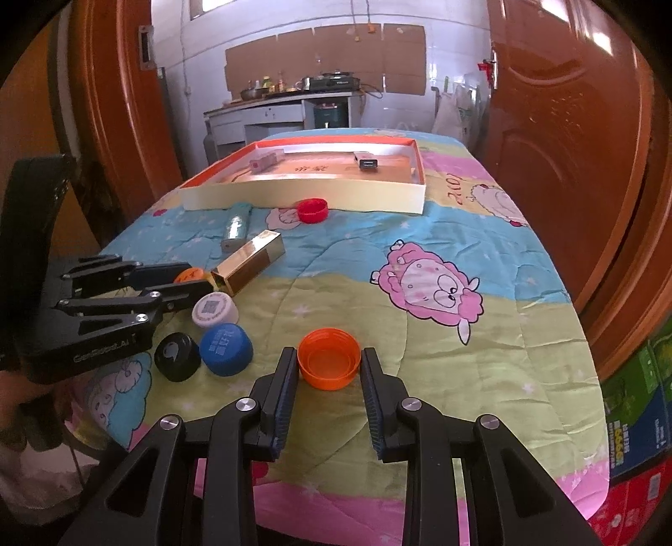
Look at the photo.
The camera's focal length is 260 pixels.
How far is the black cap at column 177, row 356 from me, looking through this camera? -> 125 millimeters
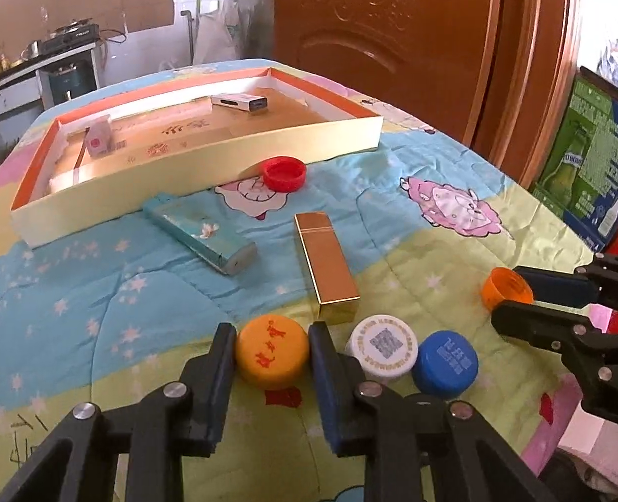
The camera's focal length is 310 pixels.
How far is the blue cap at column 445, row 363 from me, looking through this camera? -> 109 millimeters
